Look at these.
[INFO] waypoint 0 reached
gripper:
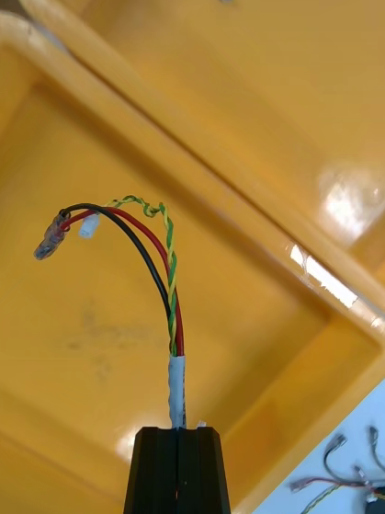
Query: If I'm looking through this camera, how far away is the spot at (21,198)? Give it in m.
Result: 0.268 metres
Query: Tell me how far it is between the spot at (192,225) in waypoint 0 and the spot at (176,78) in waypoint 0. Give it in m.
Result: 0.108 metres
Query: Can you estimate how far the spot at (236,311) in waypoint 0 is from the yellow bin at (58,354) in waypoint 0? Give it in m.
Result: 0.155 metres
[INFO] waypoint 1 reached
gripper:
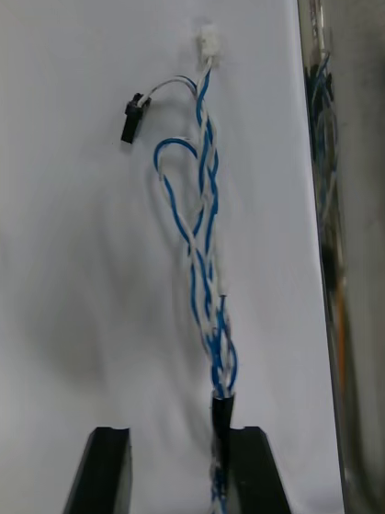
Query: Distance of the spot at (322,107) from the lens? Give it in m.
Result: 0.105 metres
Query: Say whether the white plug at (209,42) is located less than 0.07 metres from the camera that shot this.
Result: no
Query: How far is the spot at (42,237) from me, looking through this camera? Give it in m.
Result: 0.103 metres
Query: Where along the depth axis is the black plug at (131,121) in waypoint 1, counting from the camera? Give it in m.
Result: 0.097 metres
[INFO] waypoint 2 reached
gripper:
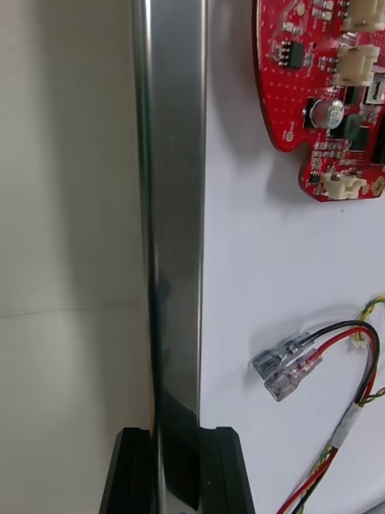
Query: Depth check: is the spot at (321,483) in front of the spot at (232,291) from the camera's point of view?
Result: no
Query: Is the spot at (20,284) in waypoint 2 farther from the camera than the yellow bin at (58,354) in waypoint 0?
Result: no
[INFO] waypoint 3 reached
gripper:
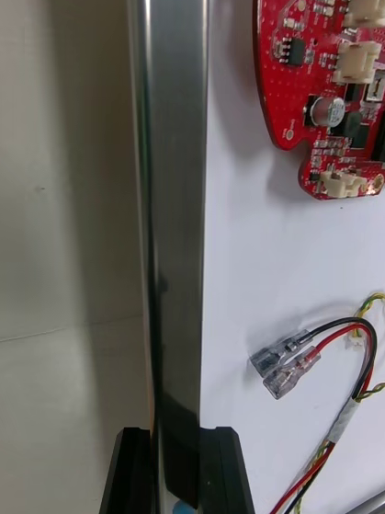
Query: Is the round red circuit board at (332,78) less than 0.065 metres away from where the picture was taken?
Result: no
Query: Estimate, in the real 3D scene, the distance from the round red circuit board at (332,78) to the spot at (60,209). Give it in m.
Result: 0.085 metres
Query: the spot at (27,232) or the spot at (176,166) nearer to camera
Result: the spot at (176,166)
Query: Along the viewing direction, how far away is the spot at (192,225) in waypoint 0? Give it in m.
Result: 0.288 metres
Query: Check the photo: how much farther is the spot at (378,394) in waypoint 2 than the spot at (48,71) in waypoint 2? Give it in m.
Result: 0.115 metres
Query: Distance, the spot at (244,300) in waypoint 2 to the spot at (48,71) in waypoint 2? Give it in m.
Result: 0.099 metres
